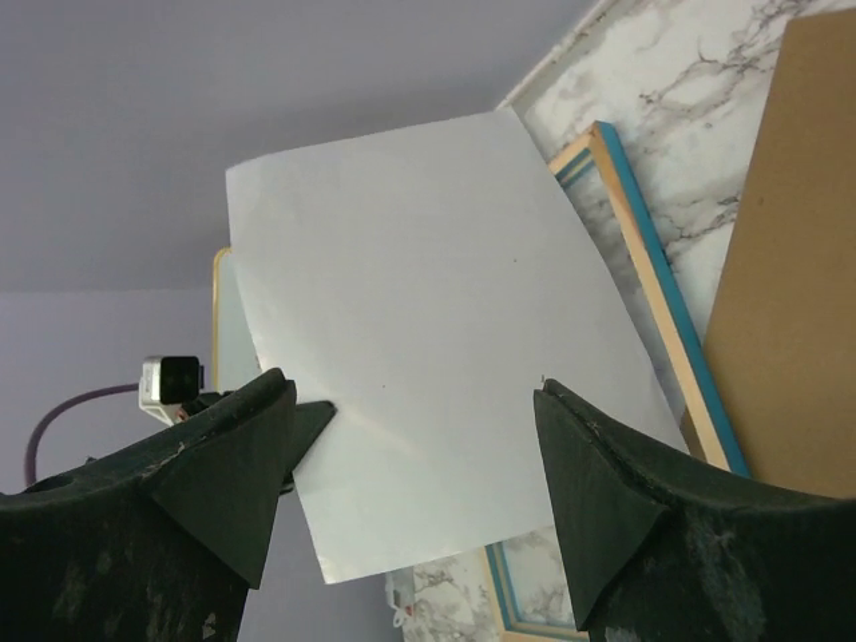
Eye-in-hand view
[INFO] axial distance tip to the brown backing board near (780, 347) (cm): 12.9
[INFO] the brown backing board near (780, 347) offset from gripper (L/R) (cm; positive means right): 23.8
